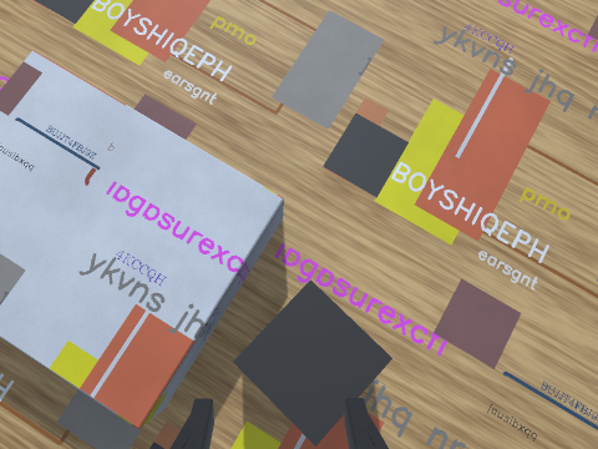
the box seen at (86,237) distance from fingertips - 6 inches
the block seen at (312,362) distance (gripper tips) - 3 inches
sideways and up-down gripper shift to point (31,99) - left by 5 inches / up by 4 inches
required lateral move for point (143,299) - left
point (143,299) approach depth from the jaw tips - 4 inches
